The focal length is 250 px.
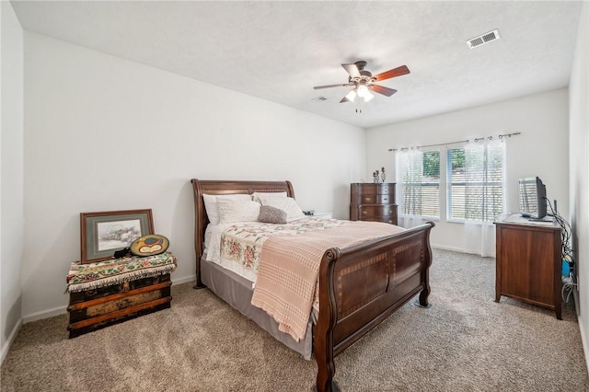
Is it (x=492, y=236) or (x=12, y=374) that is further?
(x=492, y=236)

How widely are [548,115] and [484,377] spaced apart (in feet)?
14.2

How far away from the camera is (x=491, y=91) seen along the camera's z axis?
390cm

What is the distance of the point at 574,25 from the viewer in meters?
2.32

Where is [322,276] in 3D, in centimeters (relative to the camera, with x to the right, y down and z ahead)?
(17, 50, 156)

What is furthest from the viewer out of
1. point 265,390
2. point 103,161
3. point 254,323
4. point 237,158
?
point 237,158

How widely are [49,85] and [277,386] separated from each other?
3.42 meters

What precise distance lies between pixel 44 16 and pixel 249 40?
1.79m

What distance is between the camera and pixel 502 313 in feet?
8.27

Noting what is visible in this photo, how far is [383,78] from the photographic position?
105 inches

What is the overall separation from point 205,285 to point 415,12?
364 centimetres

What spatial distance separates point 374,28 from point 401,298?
2.54 metres

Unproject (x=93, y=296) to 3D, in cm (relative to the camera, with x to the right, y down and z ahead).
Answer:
(-178, 89, 223)

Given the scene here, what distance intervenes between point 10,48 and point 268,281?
288 cm

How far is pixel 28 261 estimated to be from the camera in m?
2.40

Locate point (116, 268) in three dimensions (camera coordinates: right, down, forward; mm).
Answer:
(-1645, 667, 2328)

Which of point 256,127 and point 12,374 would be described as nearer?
point 12,374

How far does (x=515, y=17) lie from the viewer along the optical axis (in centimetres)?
221

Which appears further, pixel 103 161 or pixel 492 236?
pixel 492 236

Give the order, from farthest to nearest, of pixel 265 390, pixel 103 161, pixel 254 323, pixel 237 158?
pixel 237 158, pixel 103 161, pixel 254 323, pixel 265 390

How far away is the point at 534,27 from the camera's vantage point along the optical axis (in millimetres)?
2326

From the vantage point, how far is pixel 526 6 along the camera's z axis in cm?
207

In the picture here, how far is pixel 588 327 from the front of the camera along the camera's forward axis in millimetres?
1772
